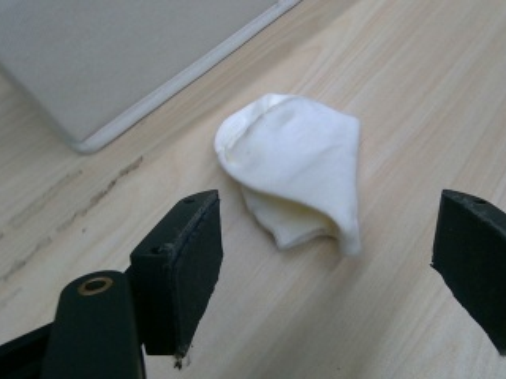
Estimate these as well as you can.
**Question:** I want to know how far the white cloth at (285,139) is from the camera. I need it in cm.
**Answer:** Approximately 18.8 cm

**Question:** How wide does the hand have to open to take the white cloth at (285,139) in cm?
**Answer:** Approximately 6.4 cm

